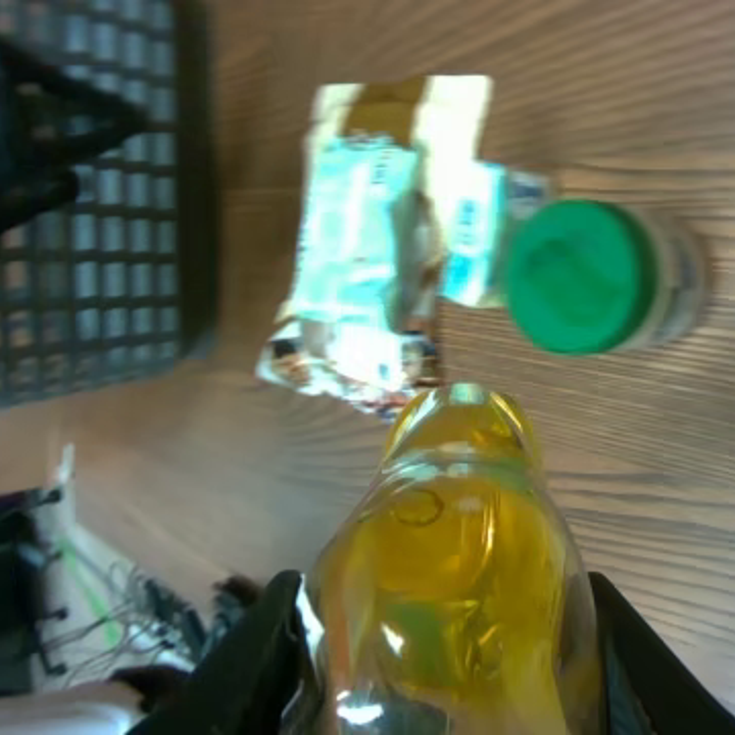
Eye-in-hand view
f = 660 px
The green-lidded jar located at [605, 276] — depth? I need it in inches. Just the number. 10.5
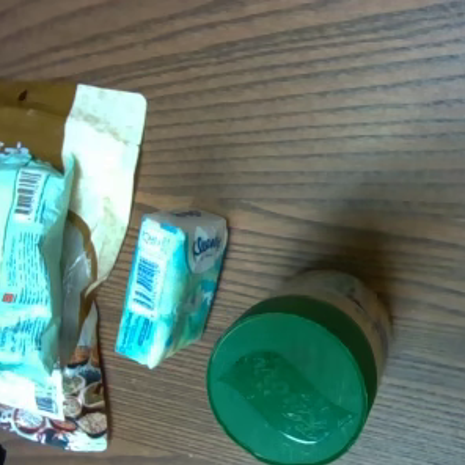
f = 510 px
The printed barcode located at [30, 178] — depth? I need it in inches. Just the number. 10.9
